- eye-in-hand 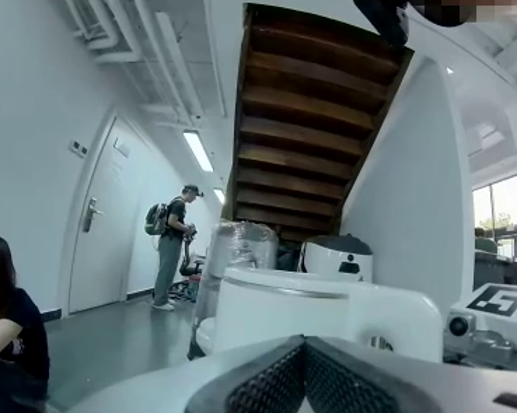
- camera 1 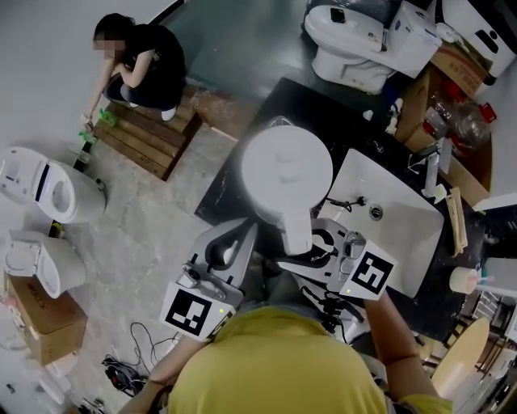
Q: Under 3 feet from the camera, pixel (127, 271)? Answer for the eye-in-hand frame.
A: nope
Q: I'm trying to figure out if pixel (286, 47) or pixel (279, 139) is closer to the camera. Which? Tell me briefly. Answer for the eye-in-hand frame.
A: It looks like pixel (286, 47) is nearer.
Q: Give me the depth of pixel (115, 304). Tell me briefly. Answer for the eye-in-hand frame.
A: Its depth is about 7.6 feet.
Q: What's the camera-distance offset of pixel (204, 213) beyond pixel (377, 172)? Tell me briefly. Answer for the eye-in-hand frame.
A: About 9.1 feet.
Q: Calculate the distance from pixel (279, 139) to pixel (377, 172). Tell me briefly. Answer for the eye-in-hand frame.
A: 3.3 feet or so.
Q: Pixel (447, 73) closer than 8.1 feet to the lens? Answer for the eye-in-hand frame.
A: yep
